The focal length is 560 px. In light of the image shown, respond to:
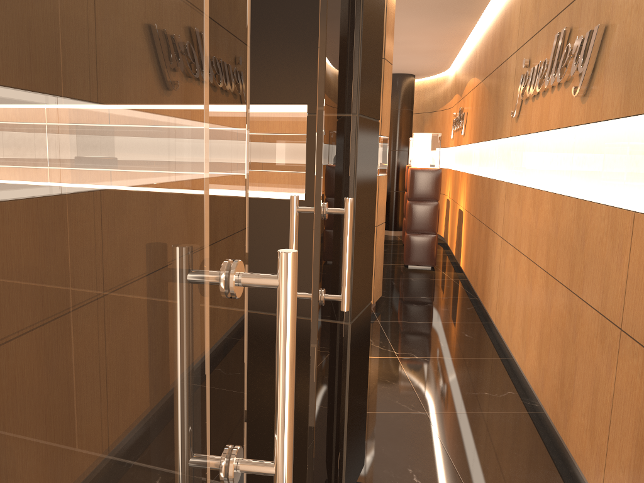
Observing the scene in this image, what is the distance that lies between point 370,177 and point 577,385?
159cm

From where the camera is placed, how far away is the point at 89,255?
0.35 metres

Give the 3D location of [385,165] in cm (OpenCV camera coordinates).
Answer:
(68, -81, 595)

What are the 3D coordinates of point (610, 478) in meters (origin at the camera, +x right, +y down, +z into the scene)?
(1.27, 1.04, 2.46)

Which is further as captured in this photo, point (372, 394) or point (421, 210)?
point (421, 210)

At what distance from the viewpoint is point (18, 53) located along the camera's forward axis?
0.28m

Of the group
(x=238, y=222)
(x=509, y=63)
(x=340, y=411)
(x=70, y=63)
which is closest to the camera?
(x=70, y=63)

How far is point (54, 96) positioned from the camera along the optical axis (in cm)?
31

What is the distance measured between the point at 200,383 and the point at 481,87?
7.01 meters

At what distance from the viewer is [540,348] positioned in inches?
145

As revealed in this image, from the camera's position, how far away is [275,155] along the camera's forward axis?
2402 mm

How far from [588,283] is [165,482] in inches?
110

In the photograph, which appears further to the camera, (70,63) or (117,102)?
(117,102)

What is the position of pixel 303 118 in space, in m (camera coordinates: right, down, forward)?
(-0.08, -0.52, 2.34)

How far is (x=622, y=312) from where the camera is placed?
7.95ft

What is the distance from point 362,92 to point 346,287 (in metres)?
1.06

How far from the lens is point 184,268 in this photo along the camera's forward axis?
0.51 metres

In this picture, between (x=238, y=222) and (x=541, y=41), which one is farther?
(x=541, y=41)

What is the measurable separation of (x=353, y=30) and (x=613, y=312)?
1686mm

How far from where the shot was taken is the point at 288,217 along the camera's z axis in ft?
7.93

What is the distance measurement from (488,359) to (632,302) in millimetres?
2438

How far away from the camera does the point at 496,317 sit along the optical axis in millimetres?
5230

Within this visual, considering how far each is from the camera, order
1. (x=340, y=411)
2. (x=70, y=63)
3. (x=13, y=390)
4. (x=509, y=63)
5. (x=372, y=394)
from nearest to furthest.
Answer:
(x=13, y=390)
(x=70, y=63)
(x=340, y=411)
(x=372, y=394)
(x=509, y=63)
